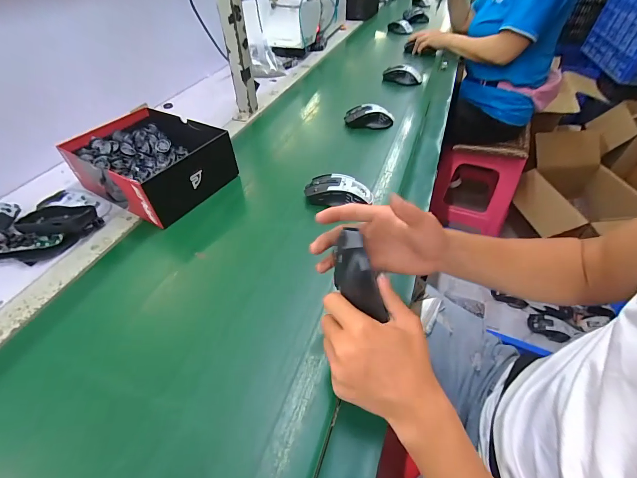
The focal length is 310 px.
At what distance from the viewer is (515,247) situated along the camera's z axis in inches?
14.92

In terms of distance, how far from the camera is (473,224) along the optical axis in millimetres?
1347

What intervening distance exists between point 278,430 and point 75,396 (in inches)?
8.96

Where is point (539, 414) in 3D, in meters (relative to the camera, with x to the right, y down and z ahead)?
(0.246, 0.196, 0.350)

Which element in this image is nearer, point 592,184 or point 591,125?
point 592,184

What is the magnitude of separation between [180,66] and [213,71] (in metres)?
0.113

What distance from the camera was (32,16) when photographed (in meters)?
0.642

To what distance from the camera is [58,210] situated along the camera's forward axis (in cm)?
51.2

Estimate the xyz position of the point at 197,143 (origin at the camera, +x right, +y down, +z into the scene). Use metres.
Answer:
(-0.240, -0.189, 0.624)

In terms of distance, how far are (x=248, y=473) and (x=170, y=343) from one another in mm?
172

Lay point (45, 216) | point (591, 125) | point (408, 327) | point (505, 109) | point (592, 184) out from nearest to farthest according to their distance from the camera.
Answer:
point (408, 327), point (45, 216), point (505, 109), point (592, 184), point (591, 125)

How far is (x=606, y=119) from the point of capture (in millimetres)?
1751

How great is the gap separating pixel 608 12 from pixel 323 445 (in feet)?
9.077

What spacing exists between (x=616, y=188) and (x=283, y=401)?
179.7 cm

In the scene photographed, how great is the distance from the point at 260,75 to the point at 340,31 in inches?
22.22

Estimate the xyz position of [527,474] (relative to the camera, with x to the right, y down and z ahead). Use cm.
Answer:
(22.1, 24.8, 33.2)

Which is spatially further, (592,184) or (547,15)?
(592,184)

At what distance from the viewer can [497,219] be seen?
130.6cm

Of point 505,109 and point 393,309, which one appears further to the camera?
point 505,109

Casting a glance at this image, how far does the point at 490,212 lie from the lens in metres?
1.300

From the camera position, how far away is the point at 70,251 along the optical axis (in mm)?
484

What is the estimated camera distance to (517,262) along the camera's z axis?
37.3cm

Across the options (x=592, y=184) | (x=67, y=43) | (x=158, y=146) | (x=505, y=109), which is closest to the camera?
(x=158, y=146)
